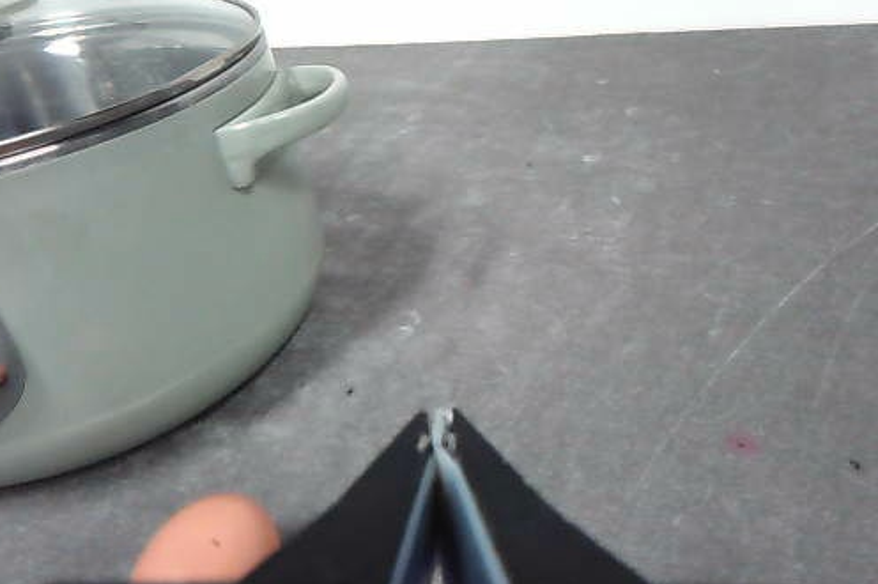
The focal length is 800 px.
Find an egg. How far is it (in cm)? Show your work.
Position in the image: (206, 542)
Edges: (149, 541), (279, 536)
Apparent size = sqrt((279 - 149)^2 + (541 - 536)^2) = 130 px
Actual size ≈ 3.9 cm
Depth = focal length * actual size / apparent size = 800 * 3.9 / 130 = 24.0 cm
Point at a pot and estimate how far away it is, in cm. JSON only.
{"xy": [73, 261], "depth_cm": 26.7}
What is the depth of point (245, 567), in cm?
23.4
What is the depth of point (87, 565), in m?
0.282
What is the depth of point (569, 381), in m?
0.337
